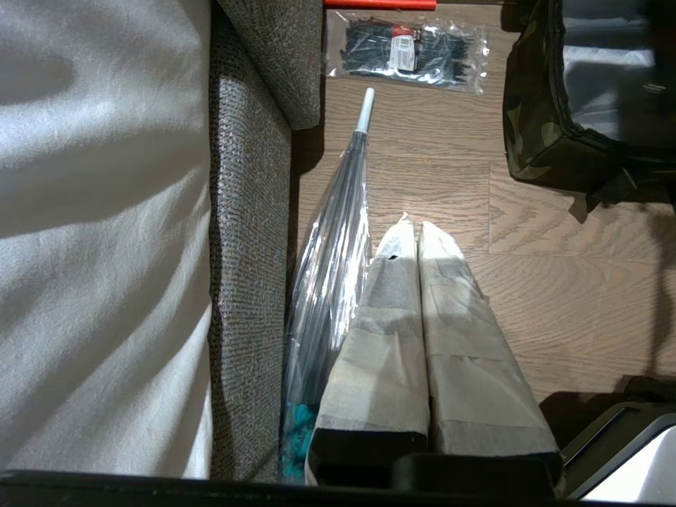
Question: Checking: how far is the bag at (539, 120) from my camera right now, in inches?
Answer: Approximately 20.3 in.

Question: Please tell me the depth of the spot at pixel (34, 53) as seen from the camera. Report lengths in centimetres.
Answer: I'd estimate 16.0 cm.

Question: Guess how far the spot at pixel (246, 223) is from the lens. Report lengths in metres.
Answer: Roughly 0.362 m.

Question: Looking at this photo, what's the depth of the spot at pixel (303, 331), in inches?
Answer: The spot at pixel (303, 331) sits about 22.6 in away.

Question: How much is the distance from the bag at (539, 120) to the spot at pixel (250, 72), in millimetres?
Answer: Approximately 340 mm.

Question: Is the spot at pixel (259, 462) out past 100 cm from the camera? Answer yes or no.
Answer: no

